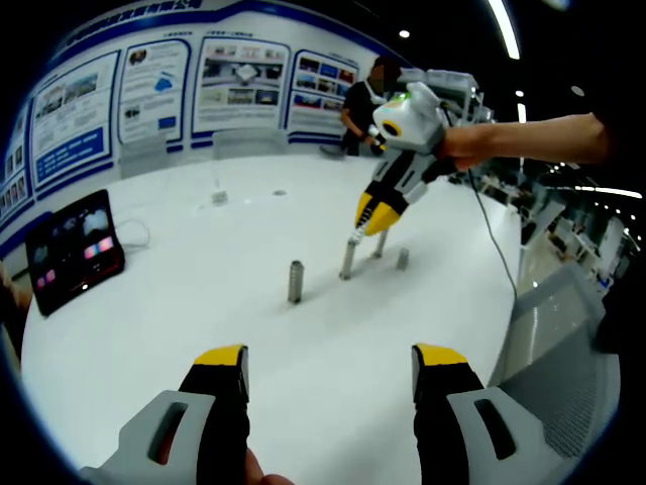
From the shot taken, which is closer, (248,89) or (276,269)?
(276,269)

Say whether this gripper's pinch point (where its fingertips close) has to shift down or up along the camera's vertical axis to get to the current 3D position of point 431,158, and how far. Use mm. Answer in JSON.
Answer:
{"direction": "up", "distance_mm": 163}

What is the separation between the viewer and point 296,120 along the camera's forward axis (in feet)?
6.83

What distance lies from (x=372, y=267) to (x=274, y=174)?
0.55m

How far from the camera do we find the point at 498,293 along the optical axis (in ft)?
1.02

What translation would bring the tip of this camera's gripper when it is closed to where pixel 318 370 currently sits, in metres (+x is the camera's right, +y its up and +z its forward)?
(-0.011, -0.059, 0.067)

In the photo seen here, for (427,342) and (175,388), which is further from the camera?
(427,342)

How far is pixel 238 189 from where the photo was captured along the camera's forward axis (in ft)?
1.81

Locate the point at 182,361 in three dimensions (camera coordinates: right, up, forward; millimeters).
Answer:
(-143, -113, 155)

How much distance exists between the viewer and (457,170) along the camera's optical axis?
0.26 meters

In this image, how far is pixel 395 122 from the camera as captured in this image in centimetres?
20.0

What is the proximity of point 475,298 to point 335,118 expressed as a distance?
2.69 m

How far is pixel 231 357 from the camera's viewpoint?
0.08 metres

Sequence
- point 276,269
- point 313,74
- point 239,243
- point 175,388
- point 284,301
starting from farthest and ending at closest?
1. point 313,74
2. point 239,243
3. point 276,269
4. point 284,301
5. point 175,388

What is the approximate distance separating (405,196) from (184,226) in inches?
15.50

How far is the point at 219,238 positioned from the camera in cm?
34.0

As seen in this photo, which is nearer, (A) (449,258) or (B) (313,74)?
(A) (449,258)

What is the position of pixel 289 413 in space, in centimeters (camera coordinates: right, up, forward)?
(-3.2, -14.1, 14.0)

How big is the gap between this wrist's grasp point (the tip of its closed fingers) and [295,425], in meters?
0.10

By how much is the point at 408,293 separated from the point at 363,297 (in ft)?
0.24

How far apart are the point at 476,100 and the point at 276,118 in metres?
2.44

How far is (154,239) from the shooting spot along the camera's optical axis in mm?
305

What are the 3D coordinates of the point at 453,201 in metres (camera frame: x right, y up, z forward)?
(0.585, 0.212, 0.845)

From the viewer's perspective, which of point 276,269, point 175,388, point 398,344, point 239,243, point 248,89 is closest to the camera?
point 175,388

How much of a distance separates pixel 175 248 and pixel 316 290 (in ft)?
0.82

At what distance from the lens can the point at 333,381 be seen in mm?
174

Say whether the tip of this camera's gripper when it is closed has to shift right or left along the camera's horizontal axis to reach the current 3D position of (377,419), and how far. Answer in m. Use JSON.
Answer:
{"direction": "right", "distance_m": 0.041}
